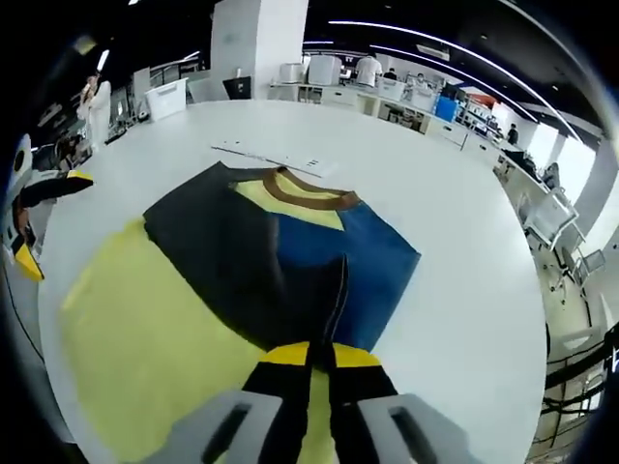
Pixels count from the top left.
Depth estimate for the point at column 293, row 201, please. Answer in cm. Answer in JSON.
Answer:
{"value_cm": 24.6}
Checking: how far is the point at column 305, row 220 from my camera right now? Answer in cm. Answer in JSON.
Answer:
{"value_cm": 22.5}
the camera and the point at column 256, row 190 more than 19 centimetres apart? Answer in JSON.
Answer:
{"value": true}
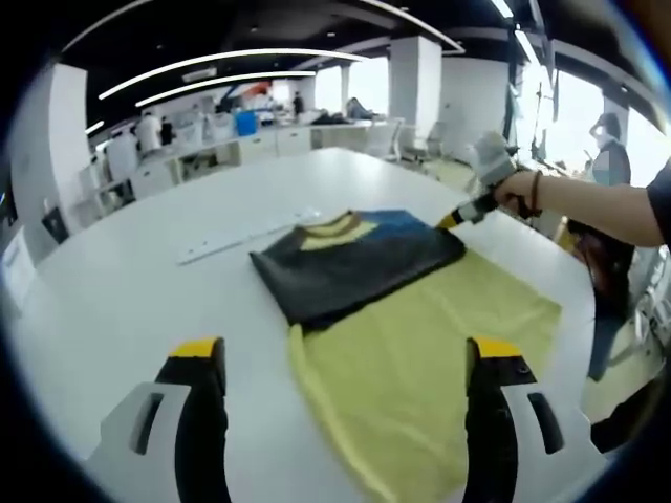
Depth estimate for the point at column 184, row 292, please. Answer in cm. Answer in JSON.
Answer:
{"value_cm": 26.3}
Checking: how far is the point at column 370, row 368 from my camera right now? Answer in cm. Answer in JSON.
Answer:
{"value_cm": 19.4}
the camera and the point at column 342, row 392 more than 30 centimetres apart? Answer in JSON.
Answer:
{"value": false}
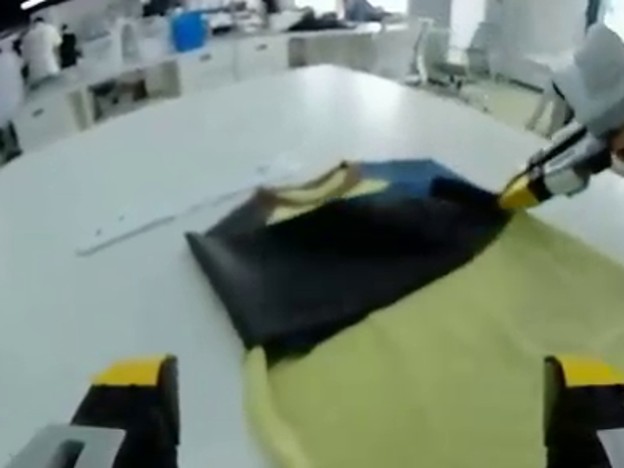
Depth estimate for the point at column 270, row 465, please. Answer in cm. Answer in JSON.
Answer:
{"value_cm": 16.5}
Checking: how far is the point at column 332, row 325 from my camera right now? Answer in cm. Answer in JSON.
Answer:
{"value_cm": 23.7}
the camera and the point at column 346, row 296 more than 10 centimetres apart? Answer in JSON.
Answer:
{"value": true}
